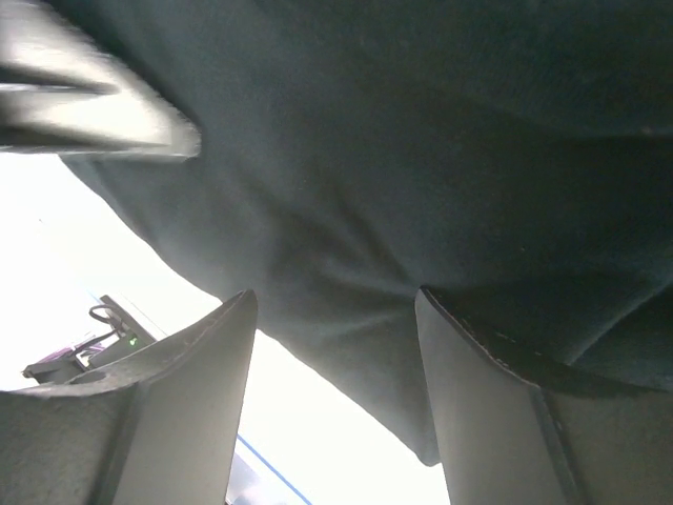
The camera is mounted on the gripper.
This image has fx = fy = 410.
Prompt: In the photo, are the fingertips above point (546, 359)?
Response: Yes.

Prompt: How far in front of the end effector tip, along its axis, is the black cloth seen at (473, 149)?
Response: About 0.4 inches.

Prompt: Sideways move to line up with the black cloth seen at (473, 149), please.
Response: 1.5 inches to the right.

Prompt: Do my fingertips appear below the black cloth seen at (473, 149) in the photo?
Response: Yes.

